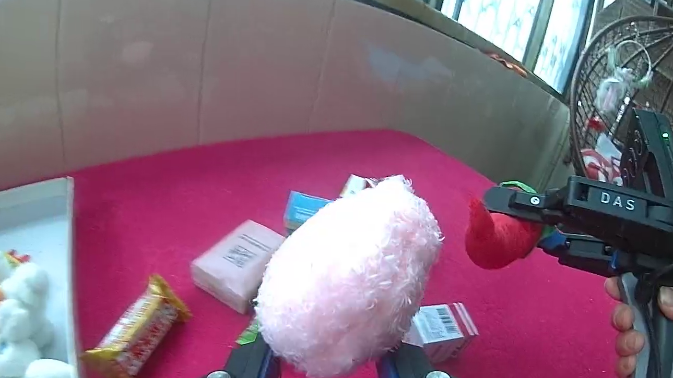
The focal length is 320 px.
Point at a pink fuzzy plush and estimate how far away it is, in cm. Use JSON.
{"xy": [339, 296], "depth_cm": 7.9}
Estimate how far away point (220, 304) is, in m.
0.23
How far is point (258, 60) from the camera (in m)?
0.41
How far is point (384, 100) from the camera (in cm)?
60.2
